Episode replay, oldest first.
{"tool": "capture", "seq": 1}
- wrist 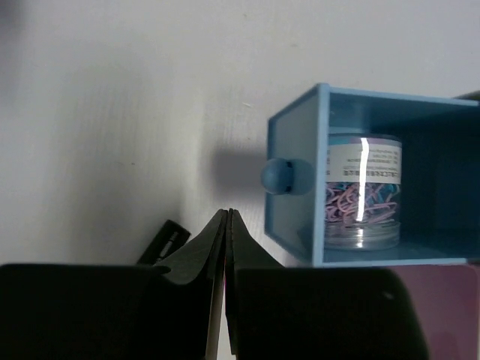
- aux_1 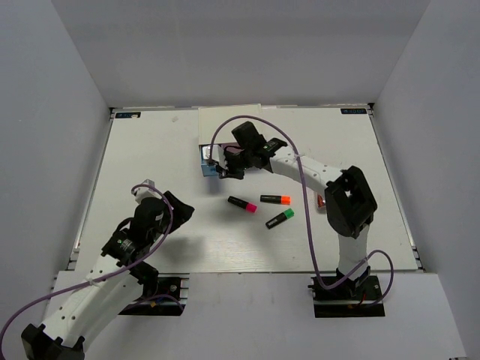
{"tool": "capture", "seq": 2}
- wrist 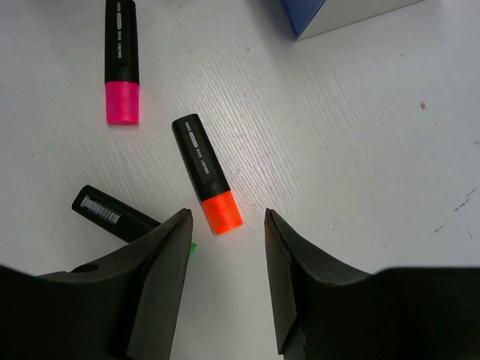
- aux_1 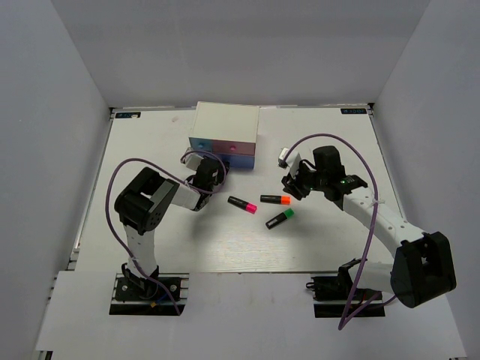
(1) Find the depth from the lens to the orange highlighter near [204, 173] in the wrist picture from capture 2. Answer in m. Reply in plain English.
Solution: In camera coordinates, the orange highlighter near [204, 173] in the wrist picture from capture 2 has a depth of 0.249 meters.
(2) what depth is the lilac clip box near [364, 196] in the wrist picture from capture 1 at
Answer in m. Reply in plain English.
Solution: From the lens, the lilac clip box near [364, 196] in the wrist picture from capture 1 is about 0.136 meters away.
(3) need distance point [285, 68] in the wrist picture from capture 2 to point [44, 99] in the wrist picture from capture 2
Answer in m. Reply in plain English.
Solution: Going straight from point [285, 68] in the wrist picture from capture 2 to point [44, 99] in the wrist picture from capture 2 covers 0.213 meters.
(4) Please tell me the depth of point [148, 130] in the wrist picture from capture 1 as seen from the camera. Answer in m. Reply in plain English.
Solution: By my estimate, point [148, 130] in the wrist picture from capture 1 is 0.249 meters from the camera.
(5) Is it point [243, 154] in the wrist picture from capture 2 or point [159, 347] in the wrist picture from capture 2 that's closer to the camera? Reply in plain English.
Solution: Between point [243, 154] in the wrist picture from capture 2 and point [159, 347] in the wrist picture from capture 2, the one closer to the camera is point [159, 347] in the wrist picture from capture 2.
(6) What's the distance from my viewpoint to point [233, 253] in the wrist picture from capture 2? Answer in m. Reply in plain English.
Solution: The range from the camera to point [233, 253] in the wrist picture from capture 2 is 0.267 meters.
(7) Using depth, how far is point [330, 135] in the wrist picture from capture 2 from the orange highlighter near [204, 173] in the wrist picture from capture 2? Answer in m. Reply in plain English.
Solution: The distance of point [330, 135] in the wrist picture from capture 2 from the orange highlighter near [204, 173] in the wrist picture from capture 2 is about 0.127 meters.
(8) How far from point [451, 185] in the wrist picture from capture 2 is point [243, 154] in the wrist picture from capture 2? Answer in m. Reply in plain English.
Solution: A straight line from point [243, 154] in the wrist picture from capture 2 to point [451, 185] in the wrist picture from capture 2 would be 0.220 meters long.
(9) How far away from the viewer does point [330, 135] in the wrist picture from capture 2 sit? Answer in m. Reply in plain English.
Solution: The z-distance from the camera to point [330, 135] in the wrist picture from capture 2 is 0.282 meters.
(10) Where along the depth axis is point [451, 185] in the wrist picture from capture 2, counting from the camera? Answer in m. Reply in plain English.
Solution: Looking through the camera, point [451, 185] in the wrist picture from capture 2 is about 0.302 meters away.
